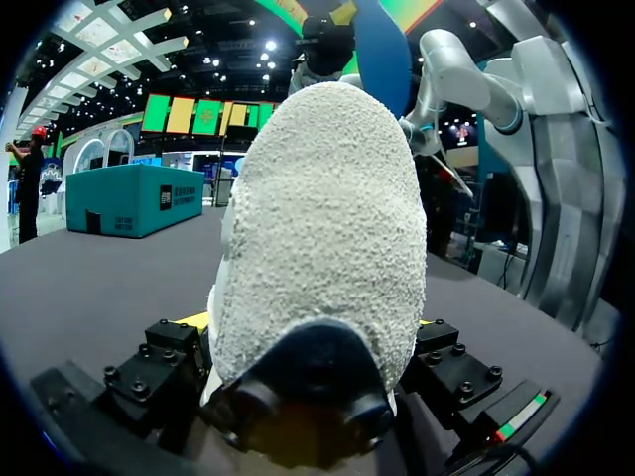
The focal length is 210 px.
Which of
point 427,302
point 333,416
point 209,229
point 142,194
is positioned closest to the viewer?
point 333,416

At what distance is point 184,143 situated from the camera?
4.36 meters

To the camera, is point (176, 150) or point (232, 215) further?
point (176, 150)

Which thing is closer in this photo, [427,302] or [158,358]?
[158,358]

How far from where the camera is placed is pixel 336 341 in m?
0.04

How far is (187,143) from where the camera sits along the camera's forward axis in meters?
4.38

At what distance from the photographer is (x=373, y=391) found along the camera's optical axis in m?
0.04

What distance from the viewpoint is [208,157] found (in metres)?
4.50

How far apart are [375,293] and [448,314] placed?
0.19m

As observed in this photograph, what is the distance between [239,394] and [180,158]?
593.8 cm

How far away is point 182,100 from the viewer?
391.8cm

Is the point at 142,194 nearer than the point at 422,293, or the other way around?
the point at 422,293

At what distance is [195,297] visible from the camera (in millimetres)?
163

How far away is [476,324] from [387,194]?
196 mm

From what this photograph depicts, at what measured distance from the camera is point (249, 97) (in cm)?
444.9

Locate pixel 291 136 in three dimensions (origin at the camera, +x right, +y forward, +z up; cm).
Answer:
(-0.6, 5.5, 2.9)

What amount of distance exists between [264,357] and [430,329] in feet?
0.22

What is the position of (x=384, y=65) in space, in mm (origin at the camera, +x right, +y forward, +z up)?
(81, 164, 190)

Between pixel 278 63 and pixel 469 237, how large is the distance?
5.37 m

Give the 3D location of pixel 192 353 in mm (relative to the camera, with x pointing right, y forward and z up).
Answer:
(-44, 61, -44)

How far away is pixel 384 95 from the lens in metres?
0.19

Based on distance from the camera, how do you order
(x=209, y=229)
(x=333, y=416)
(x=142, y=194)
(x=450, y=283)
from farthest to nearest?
(x=209, y=229) → (x=142, y=194) → (x=450, y=283) → (x=333, y=416)

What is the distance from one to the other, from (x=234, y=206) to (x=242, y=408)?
5.4 centimetres
